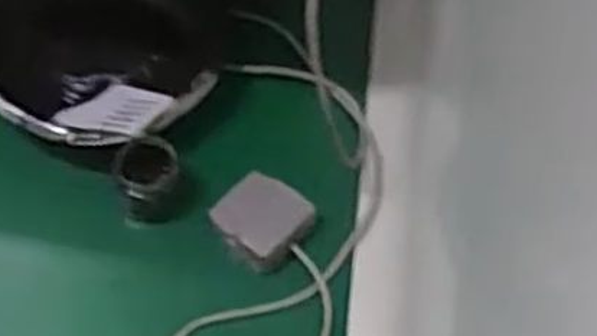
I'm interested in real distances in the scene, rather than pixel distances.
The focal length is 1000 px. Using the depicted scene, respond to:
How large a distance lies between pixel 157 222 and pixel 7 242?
0.486 feet

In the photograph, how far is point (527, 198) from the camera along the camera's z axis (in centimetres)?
95.8

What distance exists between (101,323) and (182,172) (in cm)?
16.4

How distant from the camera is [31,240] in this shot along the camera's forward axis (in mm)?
965

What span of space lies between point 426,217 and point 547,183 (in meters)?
0.118

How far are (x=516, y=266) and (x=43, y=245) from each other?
45.3 centimetres

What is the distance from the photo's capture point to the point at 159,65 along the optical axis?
1.064m

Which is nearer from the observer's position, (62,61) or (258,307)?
(258,307)

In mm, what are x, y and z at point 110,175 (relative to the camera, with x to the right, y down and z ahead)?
(-185, 7, 977)

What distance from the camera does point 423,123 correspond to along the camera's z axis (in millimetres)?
1004

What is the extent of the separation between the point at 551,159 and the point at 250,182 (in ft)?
0.949

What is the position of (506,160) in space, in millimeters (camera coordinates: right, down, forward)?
(200, -7, 970)

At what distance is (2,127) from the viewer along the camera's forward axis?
3.246 feet

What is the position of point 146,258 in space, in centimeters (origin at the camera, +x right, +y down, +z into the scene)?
(-14.8, 8.8, 96.1)

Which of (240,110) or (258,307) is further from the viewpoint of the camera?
(240,110)

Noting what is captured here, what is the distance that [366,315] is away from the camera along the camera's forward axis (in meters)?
0.937

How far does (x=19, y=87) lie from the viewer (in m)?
1.045

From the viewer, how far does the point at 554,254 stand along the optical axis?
3.057ft

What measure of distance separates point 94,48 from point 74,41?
0.024 metres

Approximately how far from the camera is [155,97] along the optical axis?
40.38 inches

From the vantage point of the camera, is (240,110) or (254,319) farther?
(240,110)
